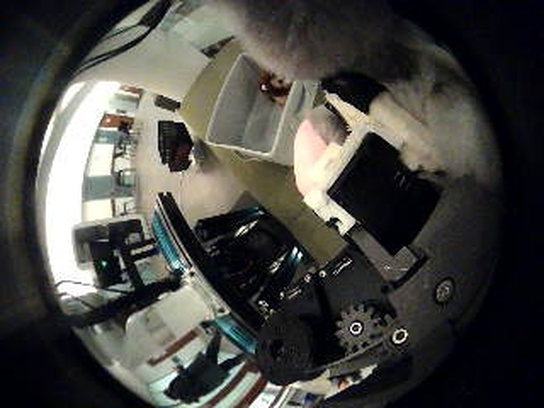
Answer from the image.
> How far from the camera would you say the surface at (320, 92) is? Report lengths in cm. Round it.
34
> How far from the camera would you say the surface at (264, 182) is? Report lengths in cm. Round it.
47
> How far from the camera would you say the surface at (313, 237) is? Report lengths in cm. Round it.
41
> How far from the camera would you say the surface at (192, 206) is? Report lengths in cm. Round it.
143
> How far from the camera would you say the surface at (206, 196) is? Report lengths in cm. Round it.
130
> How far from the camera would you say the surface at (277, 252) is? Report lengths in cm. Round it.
59
